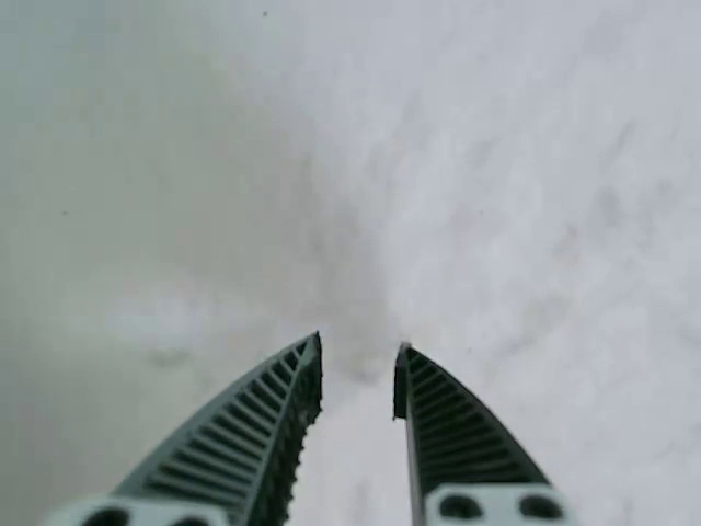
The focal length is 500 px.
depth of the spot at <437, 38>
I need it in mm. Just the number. 112
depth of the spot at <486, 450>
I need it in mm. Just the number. 90
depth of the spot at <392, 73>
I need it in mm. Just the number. 114
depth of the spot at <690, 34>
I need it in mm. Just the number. 112
